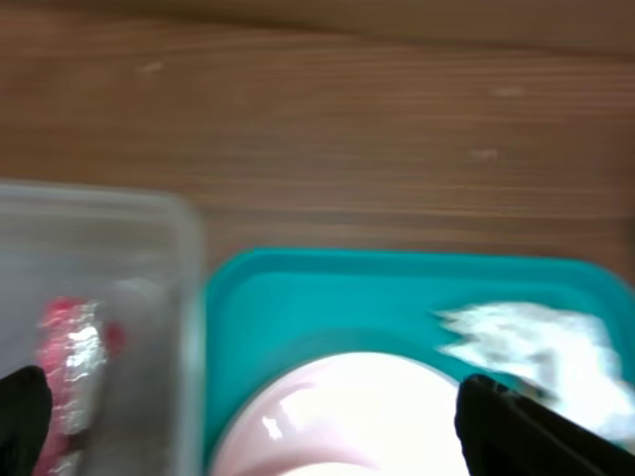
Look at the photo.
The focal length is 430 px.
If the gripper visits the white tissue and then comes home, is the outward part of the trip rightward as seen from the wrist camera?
yes
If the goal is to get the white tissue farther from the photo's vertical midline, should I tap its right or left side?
left
